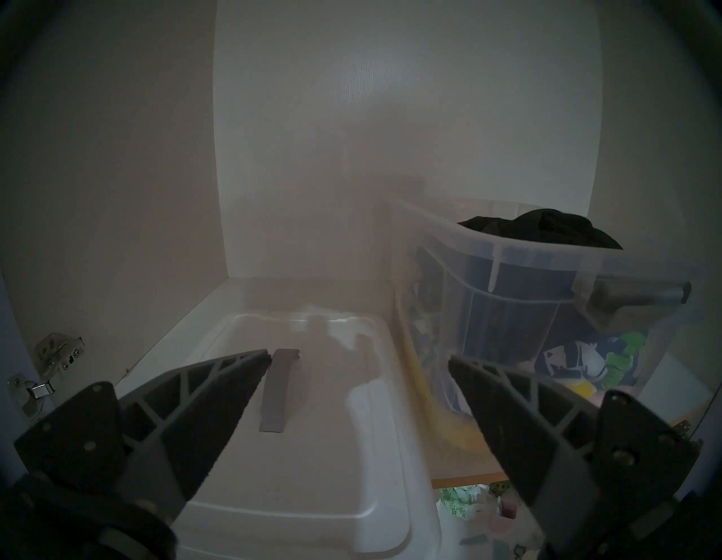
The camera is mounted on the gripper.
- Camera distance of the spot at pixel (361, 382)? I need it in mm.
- 346mm
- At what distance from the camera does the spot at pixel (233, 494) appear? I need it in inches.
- 7.9in
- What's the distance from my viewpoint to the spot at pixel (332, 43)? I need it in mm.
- 515mm
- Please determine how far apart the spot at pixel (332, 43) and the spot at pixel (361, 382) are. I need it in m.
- 0.655m
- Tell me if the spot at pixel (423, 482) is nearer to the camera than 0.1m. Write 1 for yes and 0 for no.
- 0
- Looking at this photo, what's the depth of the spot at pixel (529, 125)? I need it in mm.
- 590mm
